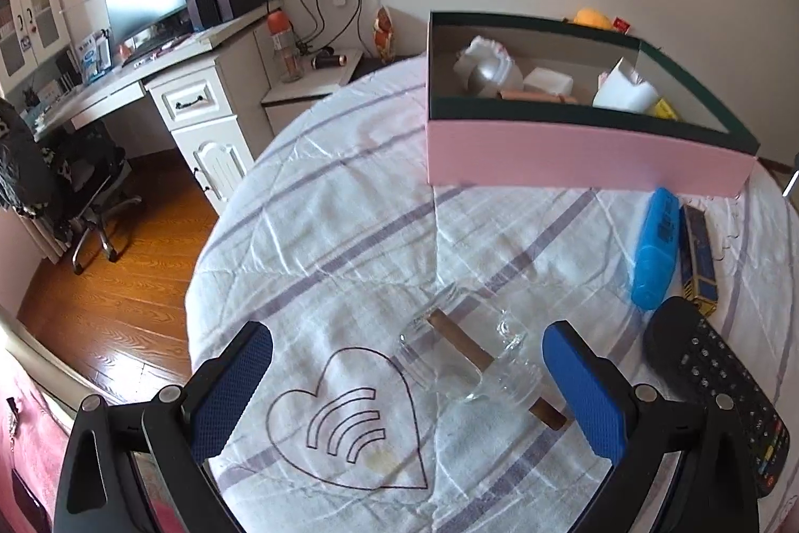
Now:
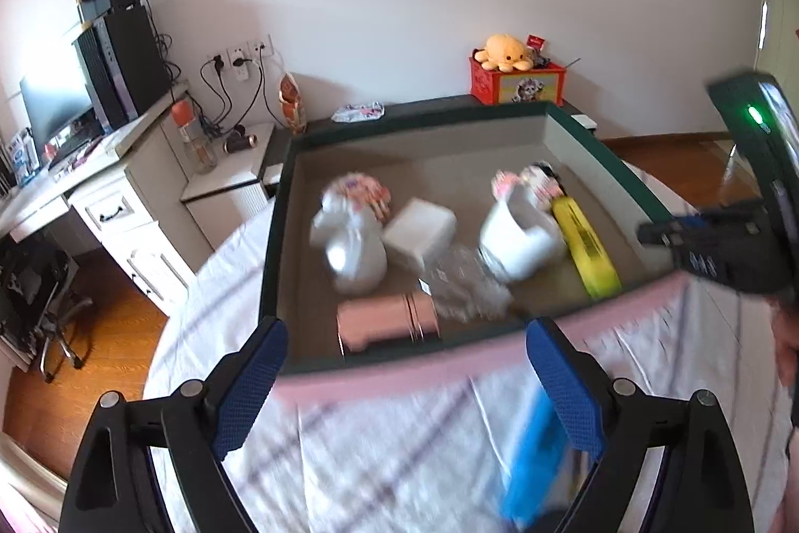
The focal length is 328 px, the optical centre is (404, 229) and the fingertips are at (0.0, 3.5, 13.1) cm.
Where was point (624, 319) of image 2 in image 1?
[705, 187]
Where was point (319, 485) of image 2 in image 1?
[453, 245]
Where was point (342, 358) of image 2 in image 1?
[500, 102]
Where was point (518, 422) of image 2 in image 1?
[634, 223]
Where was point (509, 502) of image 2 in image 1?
[635, 291]
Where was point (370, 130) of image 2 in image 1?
[496, 22]
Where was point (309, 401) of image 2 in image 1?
[445, 180]
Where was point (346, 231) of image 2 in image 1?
[496, 57]
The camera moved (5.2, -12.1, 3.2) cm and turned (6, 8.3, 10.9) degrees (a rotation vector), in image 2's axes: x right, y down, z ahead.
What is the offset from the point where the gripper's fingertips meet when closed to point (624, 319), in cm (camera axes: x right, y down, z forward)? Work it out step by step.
Match in image 1: (705, 187)
Lens distortion: too large to triangulate
Depth ≈ 17.7 cm
Right of the camera ≈ 14.7 cm
Down from the camera ≈ 6.0 cm
From the fingertips = (right, down, depth) - fingertips = (14.7, 6.0, 17.7) - (0.0, 3.5, 13.1) = (14.7, 2.5, 4.6) cm
Between the fingers? no
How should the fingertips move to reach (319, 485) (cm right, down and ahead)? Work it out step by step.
Match in image 1: (453, 245)
Lens distortion: too large to triangulate
Depth ≈ 13.8 cm
Right of the camera ≈ -4.8 cm
Down from the camera ≈ 14.5 cm
From the fingertips = (right, down, depth) - fingertips = (-4.8, 14.5, 13.8) - (0.0, 3.5, 13.1) = (-4.8, 11.0, 0.7) cm
Between the fingers? no
